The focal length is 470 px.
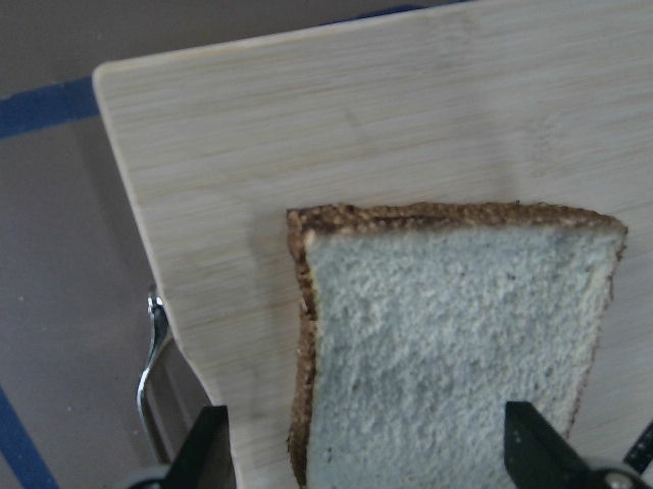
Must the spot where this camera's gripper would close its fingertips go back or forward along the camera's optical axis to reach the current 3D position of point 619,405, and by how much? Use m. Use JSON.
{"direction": "forward", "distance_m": 0.039}

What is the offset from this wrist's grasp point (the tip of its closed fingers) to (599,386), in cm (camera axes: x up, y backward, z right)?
(0.0, -3.2, 9.8)

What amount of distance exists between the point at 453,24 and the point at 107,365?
0.144 m

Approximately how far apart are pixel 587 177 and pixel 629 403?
0.108 meters

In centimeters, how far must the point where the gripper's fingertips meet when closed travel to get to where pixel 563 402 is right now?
7.4

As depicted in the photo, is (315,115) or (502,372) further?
(502,372)

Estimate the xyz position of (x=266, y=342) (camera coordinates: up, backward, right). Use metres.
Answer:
(-0.030, -0.147, -0.019)

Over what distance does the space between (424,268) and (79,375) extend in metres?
0.111

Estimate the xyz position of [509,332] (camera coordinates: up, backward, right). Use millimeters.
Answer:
(-29, -155, 59)

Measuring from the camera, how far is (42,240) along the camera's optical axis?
131 mm

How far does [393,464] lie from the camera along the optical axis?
16.0 centimetres

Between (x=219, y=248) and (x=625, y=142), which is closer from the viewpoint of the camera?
(x=219, y=248)

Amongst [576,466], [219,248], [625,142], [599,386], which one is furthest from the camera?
[599,386]

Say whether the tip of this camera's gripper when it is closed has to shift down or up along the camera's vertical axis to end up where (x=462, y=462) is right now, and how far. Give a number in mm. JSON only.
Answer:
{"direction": "down", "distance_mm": 20}

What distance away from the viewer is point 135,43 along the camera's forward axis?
122 mm

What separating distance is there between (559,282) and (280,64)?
0.362ft

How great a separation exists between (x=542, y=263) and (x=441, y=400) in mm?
55

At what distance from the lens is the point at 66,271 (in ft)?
0.445

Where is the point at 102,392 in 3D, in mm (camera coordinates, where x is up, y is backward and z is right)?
(-47, -150, -72)

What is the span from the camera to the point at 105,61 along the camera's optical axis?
0.122 meters

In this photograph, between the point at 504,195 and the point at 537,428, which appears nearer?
the point at 537,428

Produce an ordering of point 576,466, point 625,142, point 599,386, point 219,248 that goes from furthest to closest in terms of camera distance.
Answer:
point 599,386 → point 625,142 → point 219,248 → point 576,466

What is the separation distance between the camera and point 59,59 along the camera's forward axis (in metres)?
0.119

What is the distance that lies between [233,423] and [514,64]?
0.140 metres

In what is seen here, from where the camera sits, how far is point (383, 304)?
13.9 centimetres

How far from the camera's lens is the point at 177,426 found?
16.0 cm

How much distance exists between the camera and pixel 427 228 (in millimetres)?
134
